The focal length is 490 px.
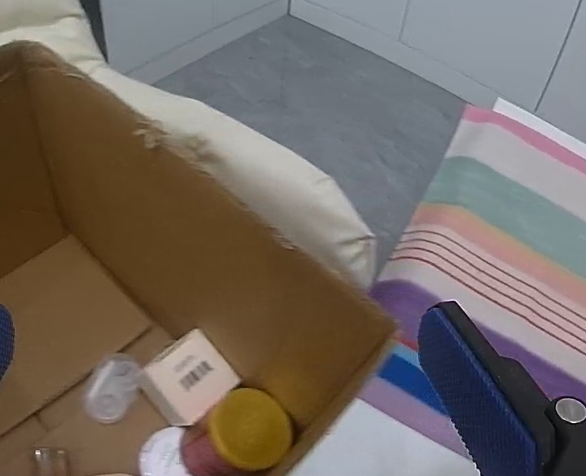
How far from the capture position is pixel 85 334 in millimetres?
373

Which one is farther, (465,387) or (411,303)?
(411,303)

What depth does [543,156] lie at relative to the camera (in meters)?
0.54

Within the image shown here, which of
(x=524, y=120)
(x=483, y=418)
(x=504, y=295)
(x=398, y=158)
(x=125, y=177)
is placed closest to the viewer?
(x=483, y=418)

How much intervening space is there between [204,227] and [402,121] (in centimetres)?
113.6

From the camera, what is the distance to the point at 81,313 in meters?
0.39

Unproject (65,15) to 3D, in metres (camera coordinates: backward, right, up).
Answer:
(-0.415, -0.228, 0.224)

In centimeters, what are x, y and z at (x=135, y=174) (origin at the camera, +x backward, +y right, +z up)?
(-26.4, -9.0, 3.5)

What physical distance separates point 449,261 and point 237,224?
0.869 ft

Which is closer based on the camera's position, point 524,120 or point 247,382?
point 247,382

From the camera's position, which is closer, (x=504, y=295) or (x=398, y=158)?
(x=504, y=295)

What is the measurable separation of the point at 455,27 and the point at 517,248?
1.03 m

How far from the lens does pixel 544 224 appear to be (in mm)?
467

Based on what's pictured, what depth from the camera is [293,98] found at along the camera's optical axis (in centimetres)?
128.1

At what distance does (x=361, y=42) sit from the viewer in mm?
1474

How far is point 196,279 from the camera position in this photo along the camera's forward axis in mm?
289

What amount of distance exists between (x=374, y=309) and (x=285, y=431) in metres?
0.15

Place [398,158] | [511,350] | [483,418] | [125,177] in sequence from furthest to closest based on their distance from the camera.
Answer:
[398,158] → [511,350] → [125,177] → [483,418]

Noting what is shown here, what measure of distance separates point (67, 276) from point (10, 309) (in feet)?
0.20

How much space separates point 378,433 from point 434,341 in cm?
24.9

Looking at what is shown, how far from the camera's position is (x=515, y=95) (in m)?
1.26

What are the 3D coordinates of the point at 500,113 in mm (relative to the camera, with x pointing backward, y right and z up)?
(-577, 276, 151)

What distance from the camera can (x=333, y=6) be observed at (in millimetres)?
1449
